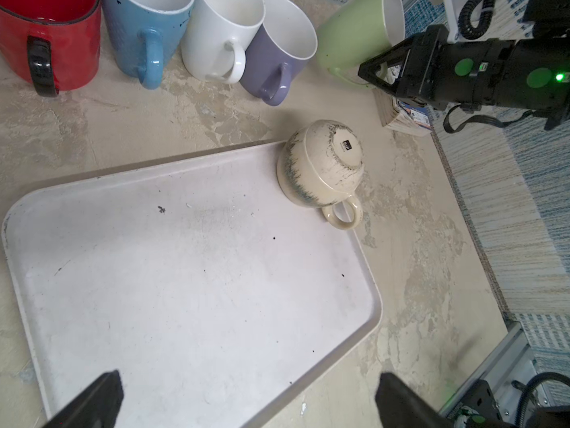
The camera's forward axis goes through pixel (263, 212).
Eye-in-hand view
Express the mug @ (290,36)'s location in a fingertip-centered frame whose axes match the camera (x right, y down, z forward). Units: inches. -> [2.3, -10.8, 11.1]
